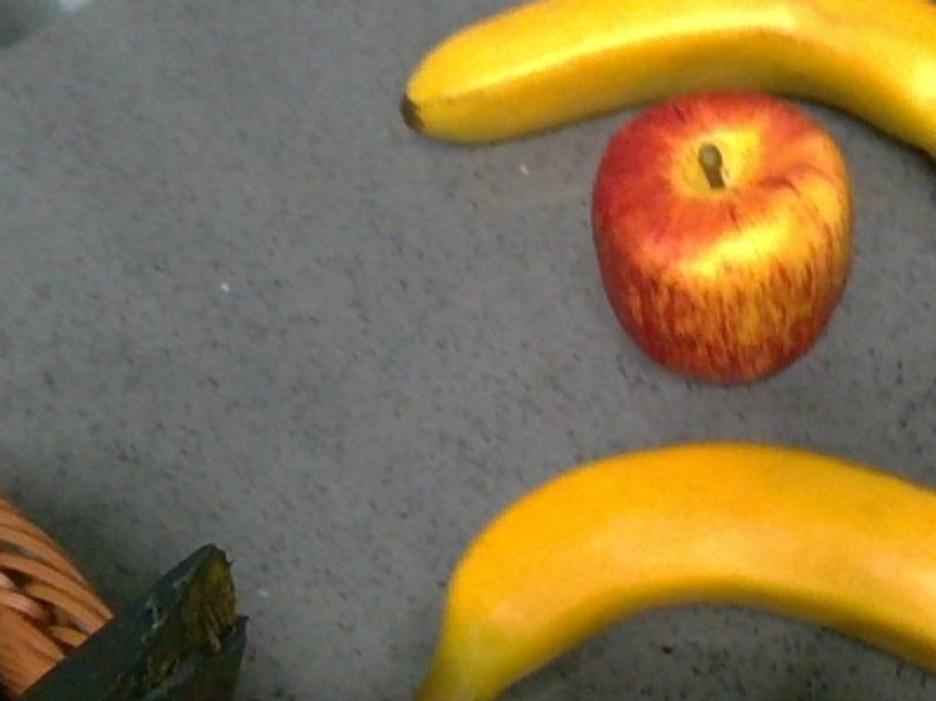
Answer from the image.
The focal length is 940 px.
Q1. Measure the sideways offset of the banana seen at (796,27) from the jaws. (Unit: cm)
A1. Roughly 7.6 centimetres to the right for the banana seen at (796,27).

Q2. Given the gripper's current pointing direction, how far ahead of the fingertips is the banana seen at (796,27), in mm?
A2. I'd say 221 millimetres.

